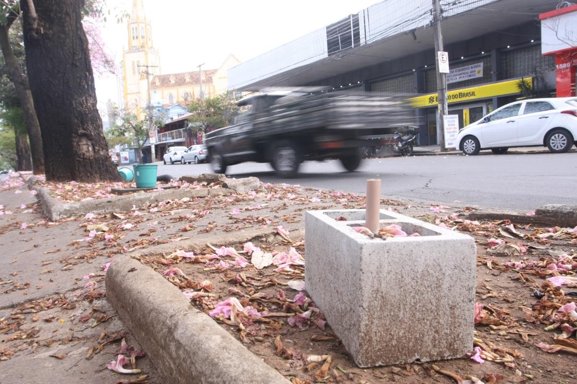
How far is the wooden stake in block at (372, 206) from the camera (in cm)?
184.0
